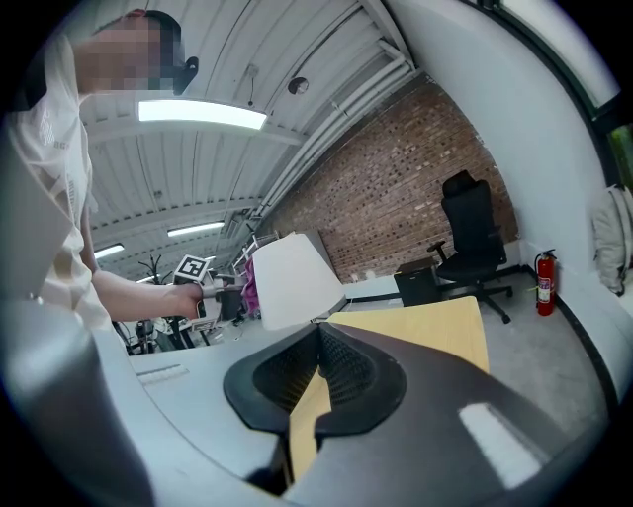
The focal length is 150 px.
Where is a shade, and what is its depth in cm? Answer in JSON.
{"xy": [298, 285], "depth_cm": 27.6}
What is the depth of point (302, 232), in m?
2.380
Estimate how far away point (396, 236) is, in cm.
182.1
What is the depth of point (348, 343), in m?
0.074
